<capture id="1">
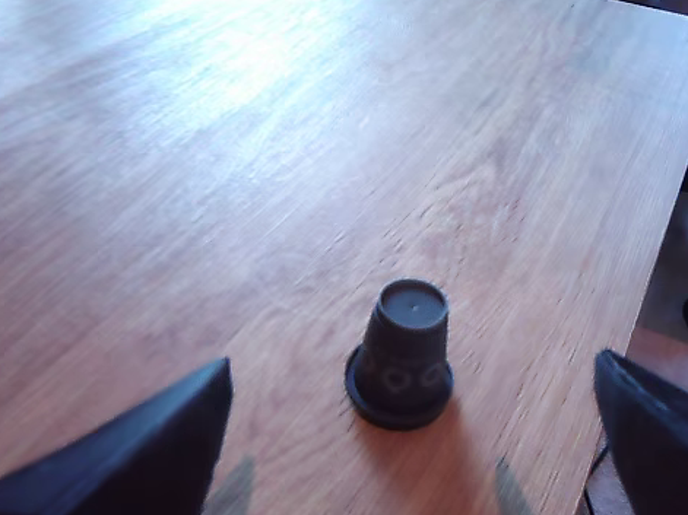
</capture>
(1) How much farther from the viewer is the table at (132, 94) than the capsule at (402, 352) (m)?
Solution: 0.174 m
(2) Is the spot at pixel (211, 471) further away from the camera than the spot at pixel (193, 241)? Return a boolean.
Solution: false
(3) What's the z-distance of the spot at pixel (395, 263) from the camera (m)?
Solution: 0.276 m
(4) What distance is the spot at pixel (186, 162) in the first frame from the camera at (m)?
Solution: 0.325 m
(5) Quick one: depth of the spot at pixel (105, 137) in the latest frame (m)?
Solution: 0.339 m
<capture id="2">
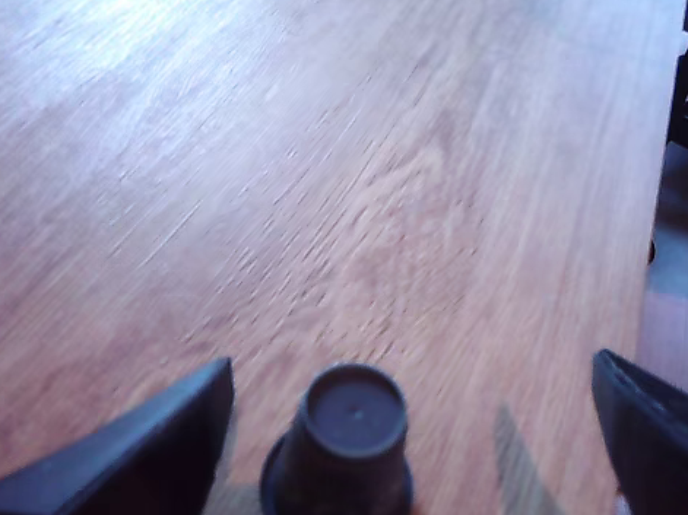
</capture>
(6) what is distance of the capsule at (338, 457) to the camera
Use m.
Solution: 0.131 m
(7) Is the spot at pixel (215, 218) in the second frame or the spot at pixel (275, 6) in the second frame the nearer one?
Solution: the spot at pixel (215, 218) in the second frame
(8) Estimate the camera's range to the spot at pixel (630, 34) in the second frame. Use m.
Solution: 0.336 m
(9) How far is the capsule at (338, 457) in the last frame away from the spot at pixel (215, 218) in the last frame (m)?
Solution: 0.118 m
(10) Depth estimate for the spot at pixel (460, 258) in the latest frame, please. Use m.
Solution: 0.222 m
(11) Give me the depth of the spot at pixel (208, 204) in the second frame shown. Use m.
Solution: 0.232 m
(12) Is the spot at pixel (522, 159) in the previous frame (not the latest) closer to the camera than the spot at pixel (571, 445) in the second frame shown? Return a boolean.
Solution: false
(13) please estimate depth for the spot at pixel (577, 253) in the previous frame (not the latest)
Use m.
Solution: 0.281 m
